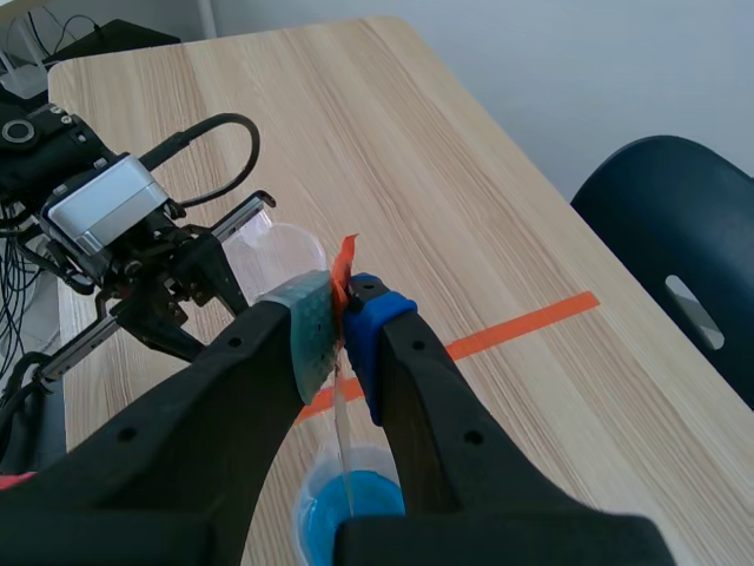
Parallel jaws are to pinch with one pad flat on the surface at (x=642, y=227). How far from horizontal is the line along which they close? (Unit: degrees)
15

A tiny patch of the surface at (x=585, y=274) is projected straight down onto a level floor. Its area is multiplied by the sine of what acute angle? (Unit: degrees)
90

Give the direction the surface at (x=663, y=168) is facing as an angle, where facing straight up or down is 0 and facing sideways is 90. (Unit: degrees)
47

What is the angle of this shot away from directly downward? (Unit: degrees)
35

